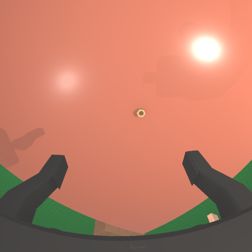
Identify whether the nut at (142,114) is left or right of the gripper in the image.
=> Hmm, right.
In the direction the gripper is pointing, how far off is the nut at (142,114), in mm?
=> The nut at (142,114): 159 millimetres.
